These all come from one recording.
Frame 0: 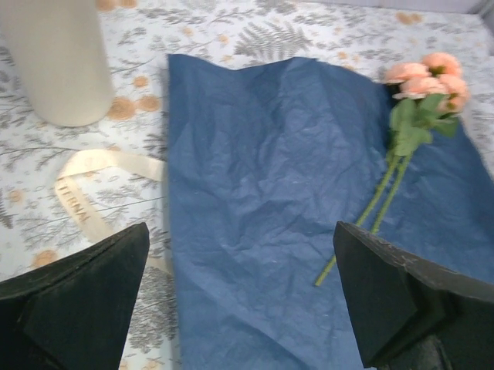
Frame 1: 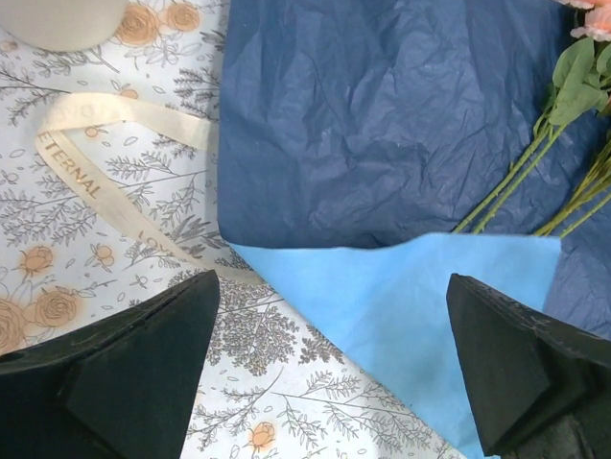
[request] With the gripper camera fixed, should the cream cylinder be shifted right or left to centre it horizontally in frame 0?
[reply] right
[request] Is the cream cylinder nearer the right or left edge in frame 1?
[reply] left
